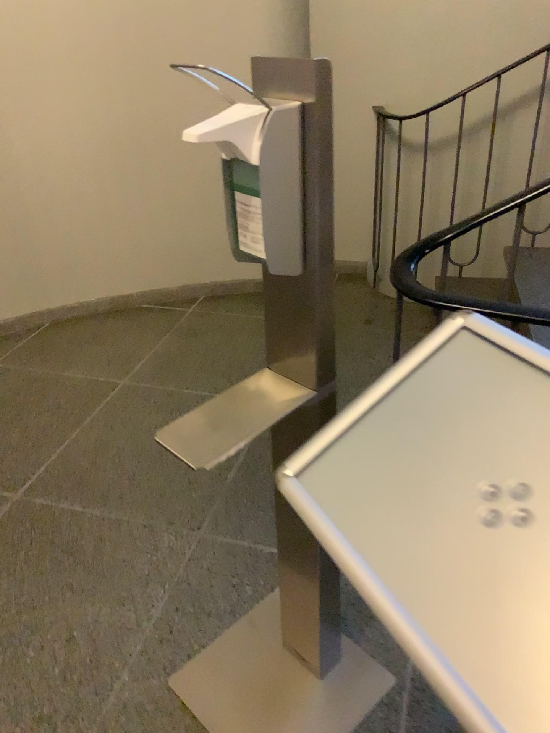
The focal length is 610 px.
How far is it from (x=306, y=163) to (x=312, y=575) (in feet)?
3.02

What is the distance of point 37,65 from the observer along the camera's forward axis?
266 cm

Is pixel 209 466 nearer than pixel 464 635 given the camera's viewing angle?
No

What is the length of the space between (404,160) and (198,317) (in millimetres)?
1357

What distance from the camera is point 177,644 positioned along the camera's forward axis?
1.57 meters

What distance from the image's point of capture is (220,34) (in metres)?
2.80

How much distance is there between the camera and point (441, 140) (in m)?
3.07

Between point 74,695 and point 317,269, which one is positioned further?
point 74,695

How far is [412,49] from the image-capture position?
2.91 meters

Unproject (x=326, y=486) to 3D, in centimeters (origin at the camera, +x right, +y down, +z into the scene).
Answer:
(6, 15, 70)

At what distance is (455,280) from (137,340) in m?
1.66

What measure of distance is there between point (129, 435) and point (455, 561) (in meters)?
1.91

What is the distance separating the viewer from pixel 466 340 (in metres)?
0.74

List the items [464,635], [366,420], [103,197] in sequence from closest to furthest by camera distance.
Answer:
1. [464,635]
2. [366,420]
3. [103,197]

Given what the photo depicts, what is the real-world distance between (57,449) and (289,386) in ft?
4.94

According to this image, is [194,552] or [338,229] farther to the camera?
[338,229]

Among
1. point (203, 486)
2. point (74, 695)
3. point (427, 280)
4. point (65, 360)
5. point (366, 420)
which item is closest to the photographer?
point (366, 420)

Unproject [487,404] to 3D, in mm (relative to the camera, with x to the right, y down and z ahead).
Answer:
(233, 49, 664)

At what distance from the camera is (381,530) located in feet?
2.06

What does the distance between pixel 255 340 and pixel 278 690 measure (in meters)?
1.75

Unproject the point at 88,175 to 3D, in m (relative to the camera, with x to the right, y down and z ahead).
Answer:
(-0.90, -0.89, 2.95)

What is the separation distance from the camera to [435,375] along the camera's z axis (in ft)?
2.37

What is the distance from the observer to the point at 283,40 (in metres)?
2.94
